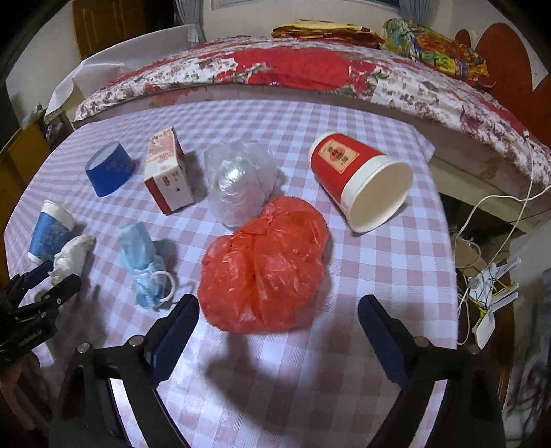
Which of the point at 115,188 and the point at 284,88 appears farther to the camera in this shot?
the point at 284,88

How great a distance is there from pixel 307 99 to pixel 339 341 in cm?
40.1

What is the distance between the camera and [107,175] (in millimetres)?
217

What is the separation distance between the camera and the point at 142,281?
13.4 centimetres

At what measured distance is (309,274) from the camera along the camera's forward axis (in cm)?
12.0

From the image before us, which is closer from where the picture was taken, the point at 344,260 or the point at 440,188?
the point at 344,260

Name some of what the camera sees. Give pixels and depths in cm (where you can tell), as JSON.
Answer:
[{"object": "clear plastic wrapper", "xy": [237, 182]}, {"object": "red paper cup", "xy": [361, 182], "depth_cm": 13.3}, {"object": "crumpled red plastic bag", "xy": [265, 265], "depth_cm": 11.5}, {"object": "floral cover", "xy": [310, 72], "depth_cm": 30.9}, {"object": "power strip", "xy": [489, 293]}, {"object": "carton", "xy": [168, 175], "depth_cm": 16.9}]

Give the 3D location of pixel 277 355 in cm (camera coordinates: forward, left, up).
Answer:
(12.7, 0.1, -8.0)

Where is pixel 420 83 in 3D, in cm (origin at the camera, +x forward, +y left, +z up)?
(26.0, -28.3, 30.6)

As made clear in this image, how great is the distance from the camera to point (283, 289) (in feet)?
0.364

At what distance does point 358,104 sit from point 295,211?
0.325 m

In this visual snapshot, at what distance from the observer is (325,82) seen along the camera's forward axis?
1.012 ft

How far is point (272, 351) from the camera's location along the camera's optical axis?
0.129 meters

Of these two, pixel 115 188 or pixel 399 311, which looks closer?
pixel 399 311

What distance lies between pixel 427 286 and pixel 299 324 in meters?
0.110

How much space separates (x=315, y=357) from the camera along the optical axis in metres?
0.125

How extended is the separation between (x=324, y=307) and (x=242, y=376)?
77mm

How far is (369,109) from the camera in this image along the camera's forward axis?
31.6 cm
